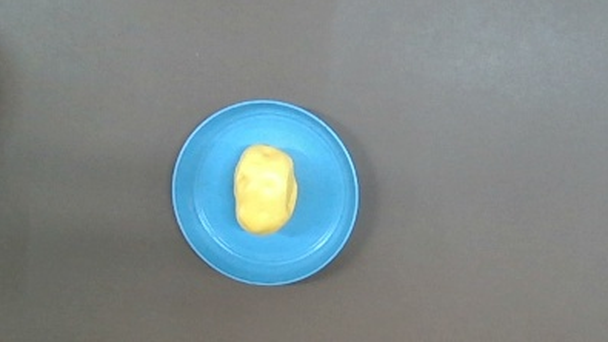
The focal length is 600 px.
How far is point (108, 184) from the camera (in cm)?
65.5
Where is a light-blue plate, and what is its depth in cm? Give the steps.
Location: (283, 256)
Opposite edges: (173, 192), (357, 192)
Size in the image = 357 - 173 = 184 px
True size ~ 19.6 cm
Depth = focal length * true size / size in the image = 600 * 19.6 / 184 = 63.9 cm
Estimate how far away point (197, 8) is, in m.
0.62
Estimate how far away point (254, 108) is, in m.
0.63
